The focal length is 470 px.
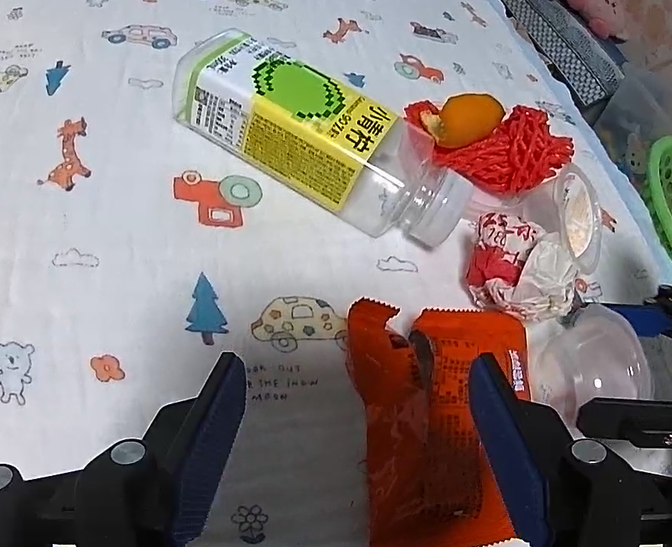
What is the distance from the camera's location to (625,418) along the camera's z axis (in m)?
0.15

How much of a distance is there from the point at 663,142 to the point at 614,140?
56.0cm

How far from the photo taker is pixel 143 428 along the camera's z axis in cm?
16.2

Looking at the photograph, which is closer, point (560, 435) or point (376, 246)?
point (560, 435)

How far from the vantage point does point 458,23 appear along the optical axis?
44.3 cm

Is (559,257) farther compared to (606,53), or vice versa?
(606,53)

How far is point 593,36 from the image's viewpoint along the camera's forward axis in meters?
1.01

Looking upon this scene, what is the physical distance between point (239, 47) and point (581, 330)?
0.22 metres

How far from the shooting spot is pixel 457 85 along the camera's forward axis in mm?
362

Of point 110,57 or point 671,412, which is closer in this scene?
point 671,412

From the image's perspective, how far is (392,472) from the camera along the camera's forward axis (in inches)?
6.78

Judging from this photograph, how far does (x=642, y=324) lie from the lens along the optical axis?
0.22 metres

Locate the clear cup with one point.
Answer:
(592, 366)

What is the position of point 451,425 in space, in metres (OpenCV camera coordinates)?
(0.046, 0.062, 0.180)

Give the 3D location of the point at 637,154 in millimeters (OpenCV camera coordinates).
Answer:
(632, -241, 817)

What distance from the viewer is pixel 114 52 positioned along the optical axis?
0.852ft

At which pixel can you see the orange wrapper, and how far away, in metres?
(432, 435), 0.177 metres

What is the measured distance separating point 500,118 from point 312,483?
0.23 meters

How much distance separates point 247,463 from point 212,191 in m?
0.13
